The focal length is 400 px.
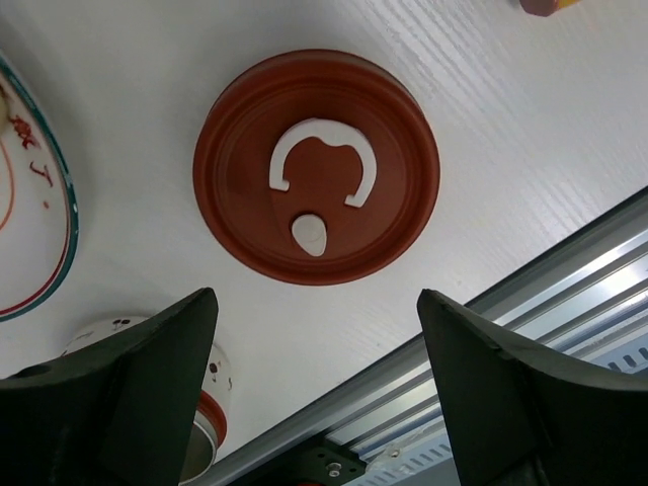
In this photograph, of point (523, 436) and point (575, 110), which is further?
point (575, 110)

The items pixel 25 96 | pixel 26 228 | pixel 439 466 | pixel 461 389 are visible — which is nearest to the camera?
pixel 461 389

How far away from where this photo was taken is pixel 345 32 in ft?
0.526

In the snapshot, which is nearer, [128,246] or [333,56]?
[333,56]

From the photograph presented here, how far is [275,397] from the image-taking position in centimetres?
30.3

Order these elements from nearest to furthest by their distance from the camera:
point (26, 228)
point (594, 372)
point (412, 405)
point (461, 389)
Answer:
point (594, 372), point (461, 389), point (26, 228), point (412, 405)

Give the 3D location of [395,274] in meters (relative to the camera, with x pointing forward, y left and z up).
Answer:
(0.235, -0.042, -0.017)

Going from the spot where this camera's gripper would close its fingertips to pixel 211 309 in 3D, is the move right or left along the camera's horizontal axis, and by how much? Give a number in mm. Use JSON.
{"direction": "left", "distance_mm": 39}

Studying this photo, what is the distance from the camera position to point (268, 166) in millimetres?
178

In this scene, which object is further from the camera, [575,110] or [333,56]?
[575,110]

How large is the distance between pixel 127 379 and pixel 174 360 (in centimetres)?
2.5

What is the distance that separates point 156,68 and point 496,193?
0.173 meters

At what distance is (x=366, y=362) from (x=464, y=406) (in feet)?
0.603

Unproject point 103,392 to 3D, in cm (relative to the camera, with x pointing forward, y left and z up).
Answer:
(7.2, 4.1, -2.7)

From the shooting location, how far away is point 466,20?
0.521 feet

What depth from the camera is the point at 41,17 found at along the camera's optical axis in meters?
0.154

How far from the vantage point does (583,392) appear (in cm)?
5.6

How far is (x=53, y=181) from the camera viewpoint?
177mm

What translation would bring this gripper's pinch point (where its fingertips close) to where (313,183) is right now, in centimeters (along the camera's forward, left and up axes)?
(3.1, 0.4, 4.8)

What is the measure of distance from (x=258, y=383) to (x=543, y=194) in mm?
225

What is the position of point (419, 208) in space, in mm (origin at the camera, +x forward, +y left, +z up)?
(190, -45, 19)

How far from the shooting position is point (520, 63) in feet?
0.555

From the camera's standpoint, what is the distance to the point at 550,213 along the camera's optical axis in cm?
21.4

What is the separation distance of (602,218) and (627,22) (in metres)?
0.102

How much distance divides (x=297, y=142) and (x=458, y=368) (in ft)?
0.360

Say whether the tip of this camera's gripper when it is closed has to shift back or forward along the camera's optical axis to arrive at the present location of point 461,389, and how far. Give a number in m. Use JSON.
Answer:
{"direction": "back", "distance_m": 0.044}

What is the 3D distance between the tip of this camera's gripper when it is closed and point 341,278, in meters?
0.064
